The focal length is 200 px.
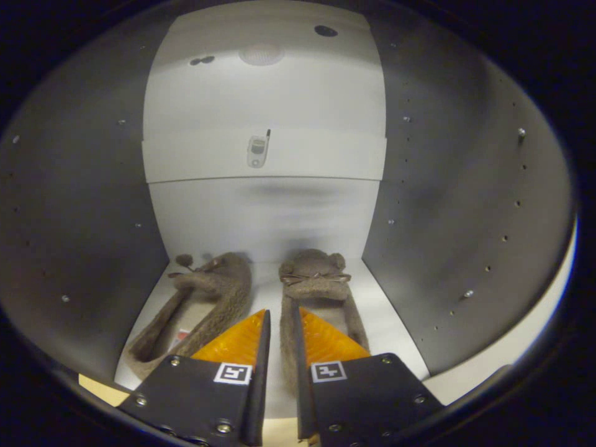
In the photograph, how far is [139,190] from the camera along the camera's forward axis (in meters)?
0.221

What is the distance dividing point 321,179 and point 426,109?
0.177 m

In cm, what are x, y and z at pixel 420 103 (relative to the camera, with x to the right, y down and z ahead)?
(14.0, -15.5, 15.6)

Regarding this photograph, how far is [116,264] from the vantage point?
0.163 meters

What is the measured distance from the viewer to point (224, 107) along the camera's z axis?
20.8cm

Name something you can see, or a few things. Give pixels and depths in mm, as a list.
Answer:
- cabinet shelf (379, 310): 231 mm

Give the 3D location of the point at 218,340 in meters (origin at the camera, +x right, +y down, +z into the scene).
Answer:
(-0.043, 0.075, 0.089)

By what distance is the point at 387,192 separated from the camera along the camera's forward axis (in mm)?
264

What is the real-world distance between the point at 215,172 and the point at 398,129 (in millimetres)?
252

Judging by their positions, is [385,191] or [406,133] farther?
[385,191]

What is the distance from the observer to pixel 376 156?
0.260 m

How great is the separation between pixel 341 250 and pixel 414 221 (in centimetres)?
15.2

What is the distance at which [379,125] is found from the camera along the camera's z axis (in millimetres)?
238

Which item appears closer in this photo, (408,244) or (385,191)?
(408,244)

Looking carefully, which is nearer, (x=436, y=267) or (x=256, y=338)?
(x=256, y=338)

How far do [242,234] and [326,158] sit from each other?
0.580 ft

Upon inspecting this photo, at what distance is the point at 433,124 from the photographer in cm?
15.0

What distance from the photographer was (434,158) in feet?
0.535
